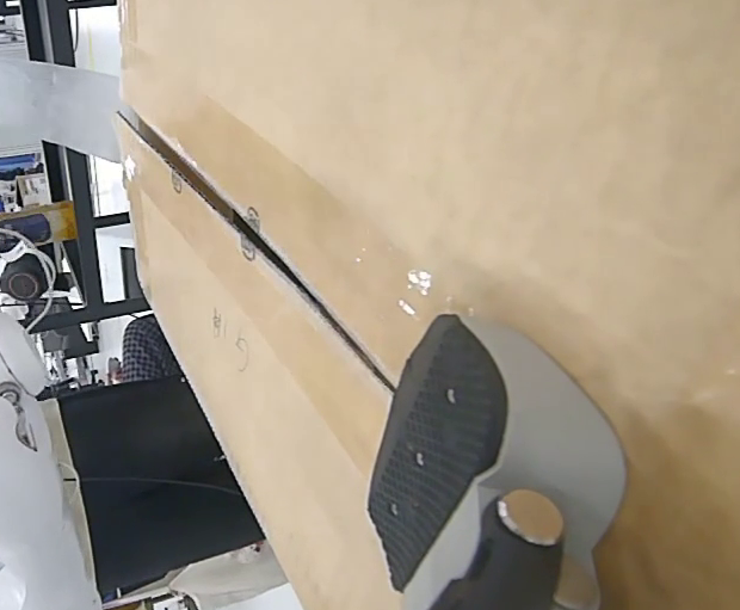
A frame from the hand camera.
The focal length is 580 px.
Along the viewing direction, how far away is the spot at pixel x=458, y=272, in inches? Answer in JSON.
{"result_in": 5}
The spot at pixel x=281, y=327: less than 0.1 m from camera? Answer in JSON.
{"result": false}
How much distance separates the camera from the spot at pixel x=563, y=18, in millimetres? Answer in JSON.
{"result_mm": 86}
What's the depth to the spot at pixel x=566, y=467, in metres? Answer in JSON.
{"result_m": 0.09}
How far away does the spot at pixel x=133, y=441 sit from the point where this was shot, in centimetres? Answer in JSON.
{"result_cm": 83}
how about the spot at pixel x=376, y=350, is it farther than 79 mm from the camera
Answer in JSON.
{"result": true}
